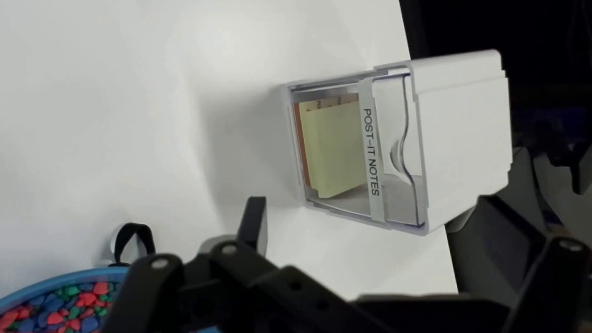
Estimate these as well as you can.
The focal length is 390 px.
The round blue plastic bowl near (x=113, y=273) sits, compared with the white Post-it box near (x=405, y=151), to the left in the photo.
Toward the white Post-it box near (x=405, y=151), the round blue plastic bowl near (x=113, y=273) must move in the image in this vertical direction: up.
